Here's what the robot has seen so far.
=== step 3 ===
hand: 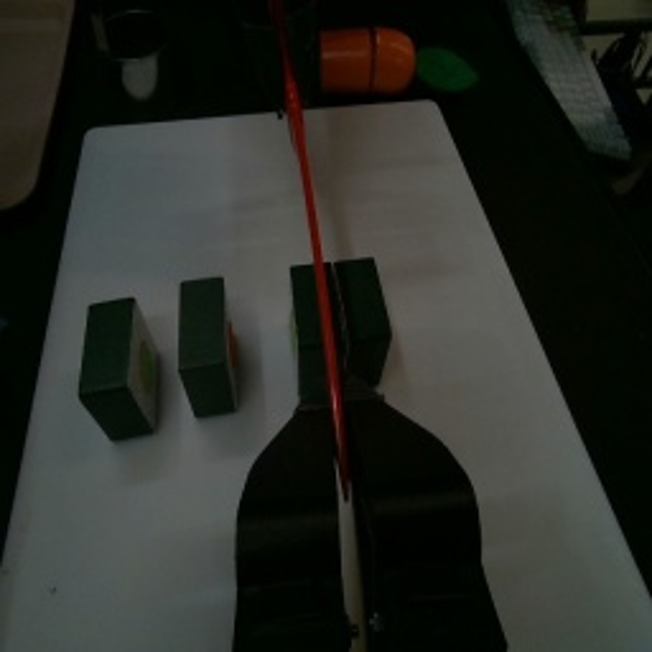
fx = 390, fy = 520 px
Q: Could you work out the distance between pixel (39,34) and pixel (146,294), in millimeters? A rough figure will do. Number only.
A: 282
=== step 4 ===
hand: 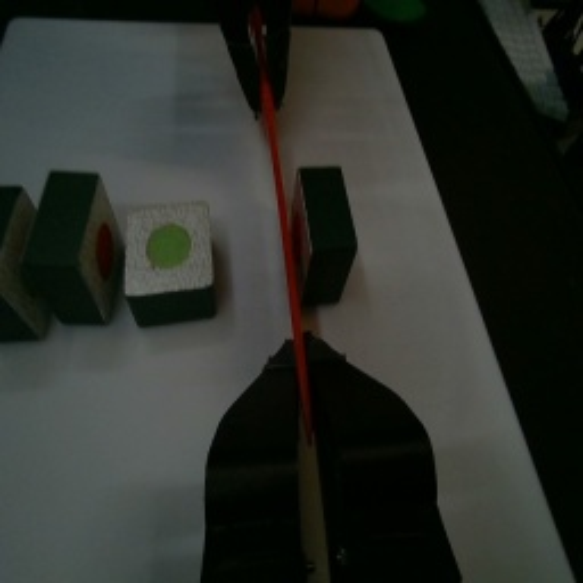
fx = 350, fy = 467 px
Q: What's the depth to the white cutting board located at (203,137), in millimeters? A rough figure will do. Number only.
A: 224
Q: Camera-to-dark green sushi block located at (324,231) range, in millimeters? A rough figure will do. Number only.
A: 150
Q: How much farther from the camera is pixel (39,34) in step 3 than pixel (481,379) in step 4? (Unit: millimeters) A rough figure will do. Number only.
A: 191
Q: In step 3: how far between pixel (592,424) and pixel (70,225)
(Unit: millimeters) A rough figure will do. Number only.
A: 321
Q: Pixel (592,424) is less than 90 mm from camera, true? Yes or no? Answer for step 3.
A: no
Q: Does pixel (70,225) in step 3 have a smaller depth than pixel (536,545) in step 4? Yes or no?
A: no
